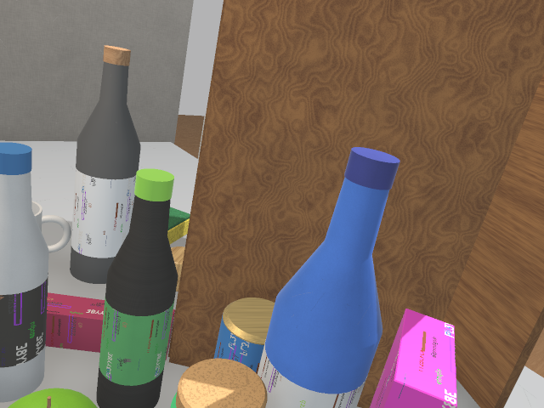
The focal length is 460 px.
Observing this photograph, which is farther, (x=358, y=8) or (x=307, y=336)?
(x=358, y=8)

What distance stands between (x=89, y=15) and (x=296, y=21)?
0.863 meters

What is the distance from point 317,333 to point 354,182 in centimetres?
9.6

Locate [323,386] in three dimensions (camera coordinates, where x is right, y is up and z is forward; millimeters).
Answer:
(33, -117, 292)

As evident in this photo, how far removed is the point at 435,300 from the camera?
446 millimetres

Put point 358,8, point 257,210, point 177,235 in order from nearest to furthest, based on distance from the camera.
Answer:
point 358,8
point 257,210
point 177,235

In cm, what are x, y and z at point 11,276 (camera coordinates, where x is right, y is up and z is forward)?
(-21.1, -5.9, 36.9)

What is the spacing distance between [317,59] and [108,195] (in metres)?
0.323

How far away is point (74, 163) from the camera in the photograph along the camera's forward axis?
3.297 ft

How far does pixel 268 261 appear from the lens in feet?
1.472

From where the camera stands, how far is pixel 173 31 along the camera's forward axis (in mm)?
1200

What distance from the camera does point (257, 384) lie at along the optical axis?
30.6 cm

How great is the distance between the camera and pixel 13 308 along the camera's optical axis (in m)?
0.380

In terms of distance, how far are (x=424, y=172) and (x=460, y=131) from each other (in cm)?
4.5

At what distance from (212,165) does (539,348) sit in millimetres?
2418

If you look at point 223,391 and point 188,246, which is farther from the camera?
point 188,246

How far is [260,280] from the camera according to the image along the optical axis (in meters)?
0.457

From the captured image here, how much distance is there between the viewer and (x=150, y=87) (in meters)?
1.222

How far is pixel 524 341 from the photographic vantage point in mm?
486

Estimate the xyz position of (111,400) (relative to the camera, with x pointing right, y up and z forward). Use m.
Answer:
(-0.146, -0.179, 0.416)

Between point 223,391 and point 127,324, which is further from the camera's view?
point 127,324

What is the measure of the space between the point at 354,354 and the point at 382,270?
0.546ft

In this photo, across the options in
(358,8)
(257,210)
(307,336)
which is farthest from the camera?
(257,210)
